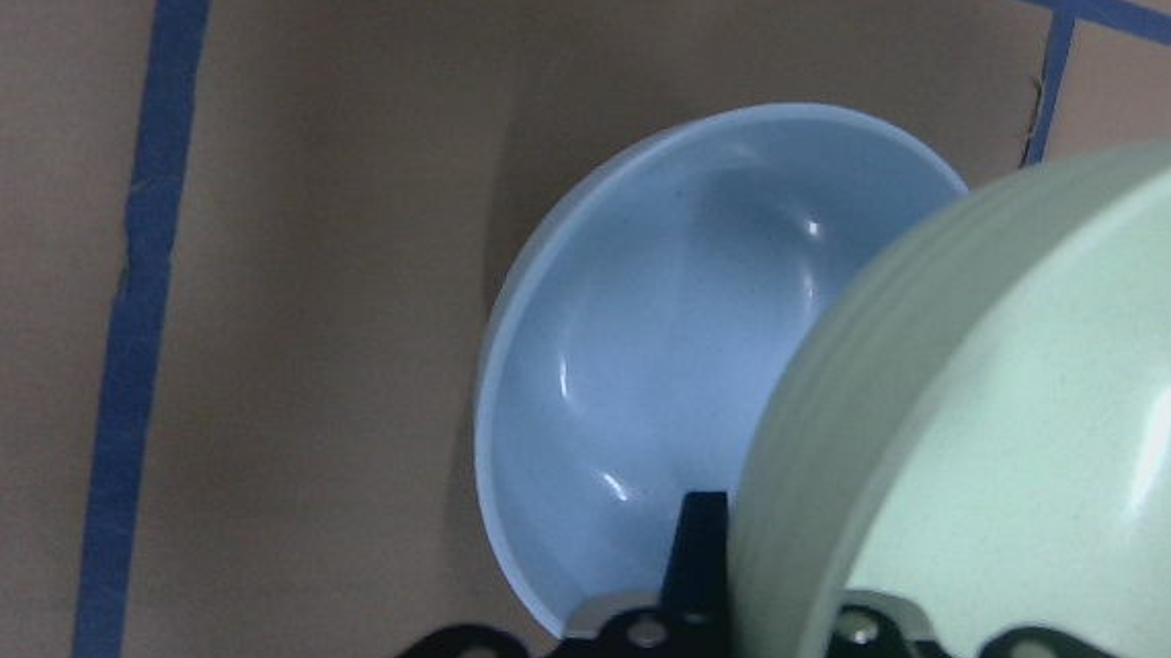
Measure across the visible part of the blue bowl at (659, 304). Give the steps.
Physical size ≈ 11.3 cm
Edge pixels: (492, 544), (831, 106)
Apparent size = sqrt((831 - 492)^2 + (544 - 106)^2) = 554 px
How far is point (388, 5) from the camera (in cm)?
21.5
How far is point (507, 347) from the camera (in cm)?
18.1
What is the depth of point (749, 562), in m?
0.12
